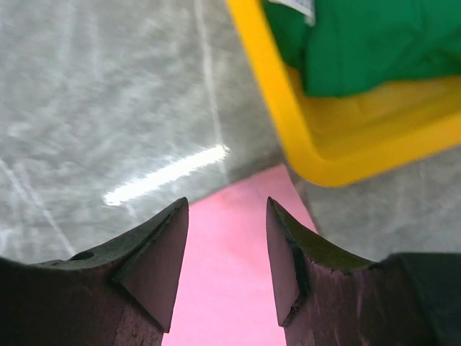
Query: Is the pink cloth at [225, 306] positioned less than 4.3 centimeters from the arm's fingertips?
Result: nope
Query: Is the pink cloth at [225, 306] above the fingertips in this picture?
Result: nope
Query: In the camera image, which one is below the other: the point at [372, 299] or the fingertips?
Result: the point at [372, 299]
